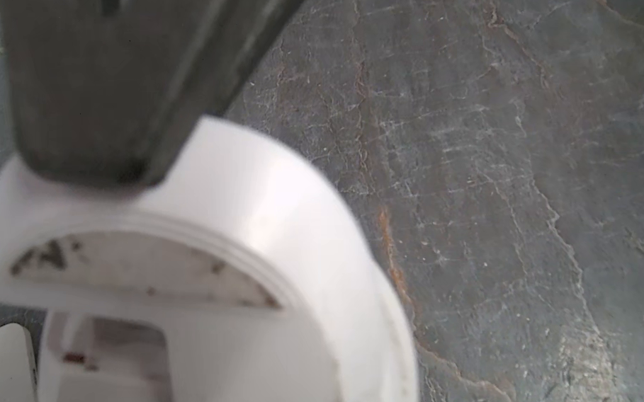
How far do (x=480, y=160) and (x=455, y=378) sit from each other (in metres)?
0.120

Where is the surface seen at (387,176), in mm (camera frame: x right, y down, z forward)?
(35, -13, 299)

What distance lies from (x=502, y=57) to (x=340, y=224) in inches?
12.13

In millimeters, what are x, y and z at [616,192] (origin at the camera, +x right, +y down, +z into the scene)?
(147, -3, 289)

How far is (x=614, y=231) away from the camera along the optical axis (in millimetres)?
278

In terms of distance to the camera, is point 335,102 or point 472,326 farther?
point 335,102

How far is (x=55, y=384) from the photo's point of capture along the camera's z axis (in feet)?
0.207

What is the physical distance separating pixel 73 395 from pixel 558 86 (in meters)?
0.327

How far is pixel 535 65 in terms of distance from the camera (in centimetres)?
33.6

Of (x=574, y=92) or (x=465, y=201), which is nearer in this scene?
(x=465, y=201)

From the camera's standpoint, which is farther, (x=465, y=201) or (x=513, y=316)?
(x=465, y=201)

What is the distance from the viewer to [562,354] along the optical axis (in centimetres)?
24.8

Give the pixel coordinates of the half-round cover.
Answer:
[262,220]

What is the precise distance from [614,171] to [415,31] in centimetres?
14.5

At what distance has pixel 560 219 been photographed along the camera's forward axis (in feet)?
0.927

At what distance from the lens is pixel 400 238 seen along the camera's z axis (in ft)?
0.914

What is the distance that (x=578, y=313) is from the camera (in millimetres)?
257

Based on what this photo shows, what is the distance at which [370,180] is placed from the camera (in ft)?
0.979
